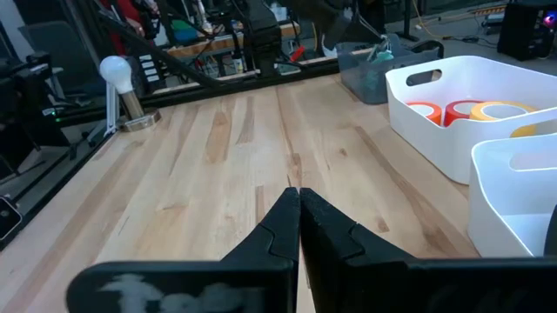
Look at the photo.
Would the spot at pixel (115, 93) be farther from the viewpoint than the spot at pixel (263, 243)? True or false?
True.
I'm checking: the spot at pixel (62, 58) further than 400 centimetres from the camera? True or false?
False.
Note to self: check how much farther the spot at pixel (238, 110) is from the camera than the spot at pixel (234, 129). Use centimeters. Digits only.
8.0
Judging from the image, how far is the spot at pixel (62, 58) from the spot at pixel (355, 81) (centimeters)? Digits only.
290.8
